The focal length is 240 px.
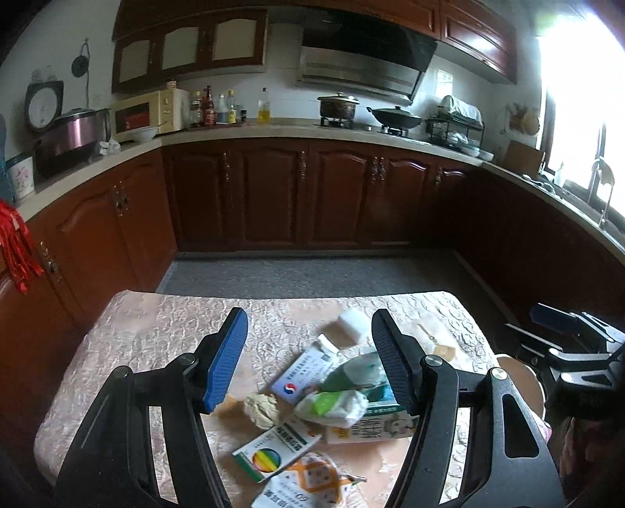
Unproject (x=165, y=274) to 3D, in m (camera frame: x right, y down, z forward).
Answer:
(-0.820, 0.107, 1.200)

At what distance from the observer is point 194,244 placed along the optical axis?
1355mm

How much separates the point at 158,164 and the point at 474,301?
200.7 cm

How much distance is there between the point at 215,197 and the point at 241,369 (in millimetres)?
1091

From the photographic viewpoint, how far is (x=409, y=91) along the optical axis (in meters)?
1.404

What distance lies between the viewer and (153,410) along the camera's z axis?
244 mm

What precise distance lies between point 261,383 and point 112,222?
0.825 metres

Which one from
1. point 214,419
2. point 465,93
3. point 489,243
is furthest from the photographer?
point 465,93

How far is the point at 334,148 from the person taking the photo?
1.166 metres

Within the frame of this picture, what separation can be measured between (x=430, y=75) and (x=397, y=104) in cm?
46.0

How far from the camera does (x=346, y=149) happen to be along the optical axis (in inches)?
46.28

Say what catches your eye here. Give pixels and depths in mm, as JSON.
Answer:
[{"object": "table", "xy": [149, 336], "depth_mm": 355}]

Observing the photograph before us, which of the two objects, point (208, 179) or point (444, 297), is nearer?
point (444, 297)

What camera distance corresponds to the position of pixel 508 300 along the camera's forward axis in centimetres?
111.9

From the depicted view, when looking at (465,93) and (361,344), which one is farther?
(465,93)

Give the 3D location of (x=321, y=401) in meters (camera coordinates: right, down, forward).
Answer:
(0.014, 0.173, 0.250)

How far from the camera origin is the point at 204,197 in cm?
121.0

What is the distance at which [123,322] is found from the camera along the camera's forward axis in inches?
14.27
